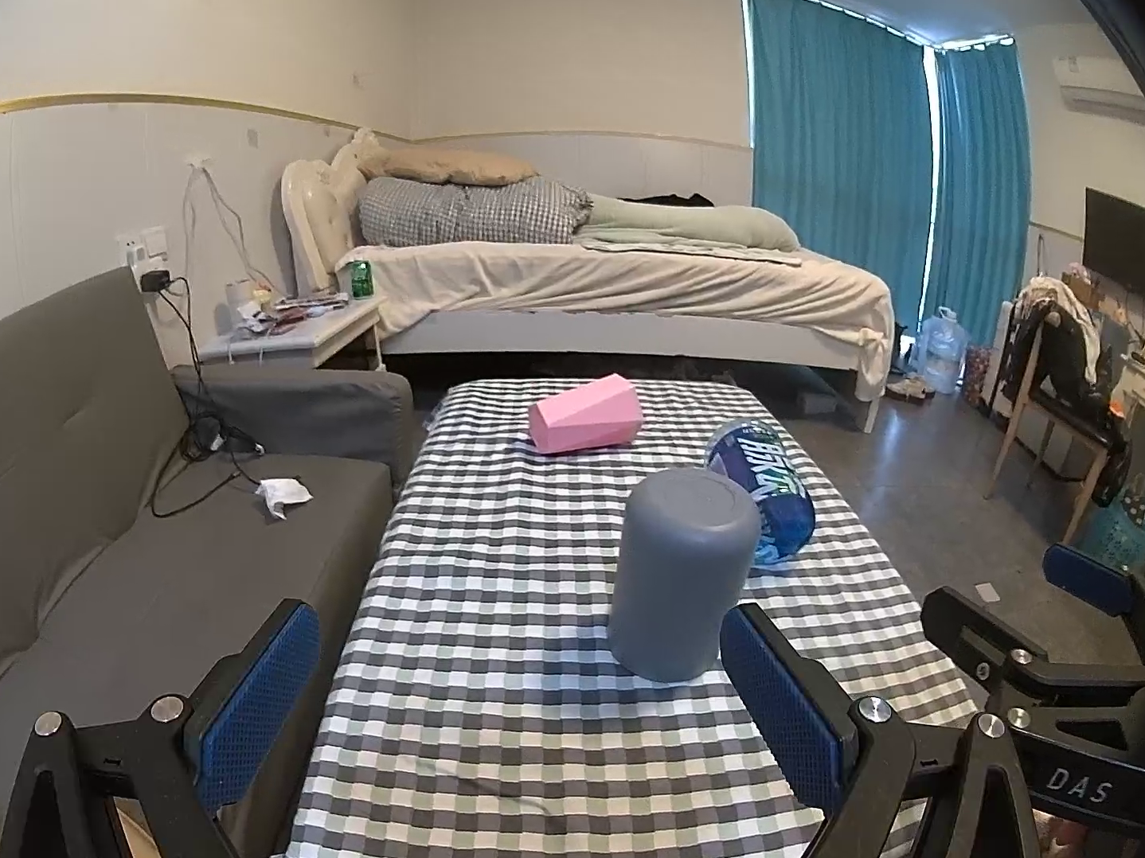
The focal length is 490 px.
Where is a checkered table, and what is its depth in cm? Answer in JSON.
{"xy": [506, 726], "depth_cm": 22.6}
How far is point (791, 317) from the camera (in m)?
1.386
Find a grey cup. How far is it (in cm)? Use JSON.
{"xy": [677, 575], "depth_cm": 21.1}
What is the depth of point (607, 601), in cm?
30.3
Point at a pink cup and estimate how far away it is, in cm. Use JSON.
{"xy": [587, 425], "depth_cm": 44.3}
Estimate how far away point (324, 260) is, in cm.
149.3
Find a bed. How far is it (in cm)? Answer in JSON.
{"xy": [617, 296], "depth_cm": 145.2}
